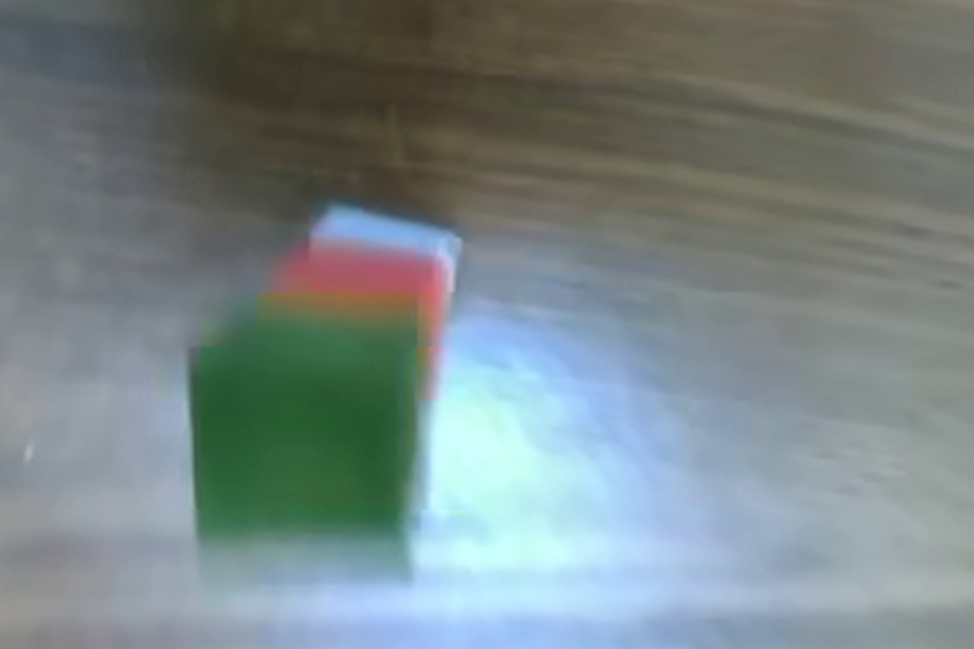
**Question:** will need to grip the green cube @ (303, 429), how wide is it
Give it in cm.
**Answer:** 2.7

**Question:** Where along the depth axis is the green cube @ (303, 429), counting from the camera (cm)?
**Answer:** 13.0

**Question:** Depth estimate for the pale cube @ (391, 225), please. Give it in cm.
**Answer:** 21.9

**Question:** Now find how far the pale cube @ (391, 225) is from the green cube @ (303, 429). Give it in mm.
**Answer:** 99

